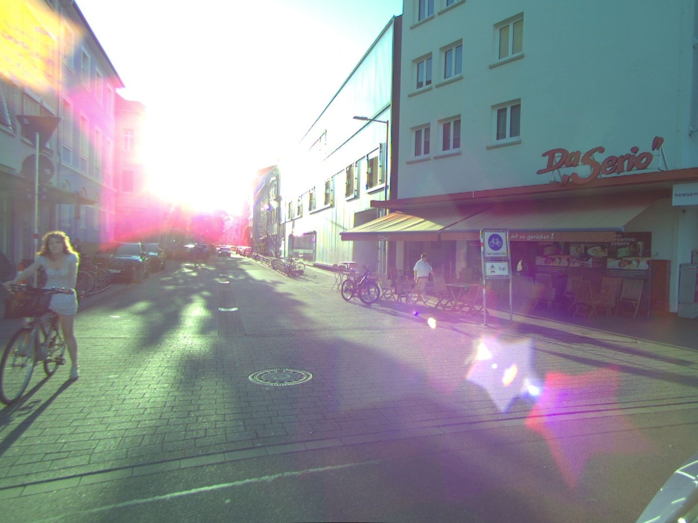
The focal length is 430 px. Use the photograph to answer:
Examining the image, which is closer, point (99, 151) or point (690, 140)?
point (690, 140)

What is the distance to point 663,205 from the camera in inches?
462

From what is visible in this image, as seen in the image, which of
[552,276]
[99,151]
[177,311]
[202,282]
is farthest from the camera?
[99,151]

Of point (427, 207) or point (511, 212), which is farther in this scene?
point (427, 207)

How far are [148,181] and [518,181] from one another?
40897mm

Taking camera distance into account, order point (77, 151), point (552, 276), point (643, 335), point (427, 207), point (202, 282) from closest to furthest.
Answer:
point (643, 335)
point (552, 276)
point (427, 207)
point (202, 282)
point (77, 151)

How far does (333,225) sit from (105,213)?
14965 millimetres

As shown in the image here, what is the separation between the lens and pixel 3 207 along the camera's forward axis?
14809mm

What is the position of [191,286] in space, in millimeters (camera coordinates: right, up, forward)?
(-6518, -1002, 17792)

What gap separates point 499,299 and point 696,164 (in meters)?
6.30

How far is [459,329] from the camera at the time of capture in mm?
8963

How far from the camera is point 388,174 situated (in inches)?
787

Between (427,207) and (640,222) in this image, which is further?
(427,207)

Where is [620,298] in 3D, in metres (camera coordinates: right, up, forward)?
(7.04, -0.93, 11.39)

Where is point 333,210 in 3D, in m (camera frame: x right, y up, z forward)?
(-1.07, 3.37, 29.72)

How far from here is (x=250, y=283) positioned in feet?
68.1

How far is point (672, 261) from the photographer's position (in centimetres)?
1140

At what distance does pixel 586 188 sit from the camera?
12.5 meters

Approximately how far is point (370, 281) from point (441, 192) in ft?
19.0

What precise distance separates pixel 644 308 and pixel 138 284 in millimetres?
17398

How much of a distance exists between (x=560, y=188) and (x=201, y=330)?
10.5m

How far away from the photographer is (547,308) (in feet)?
40.6

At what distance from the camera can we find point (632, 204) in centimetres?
1089
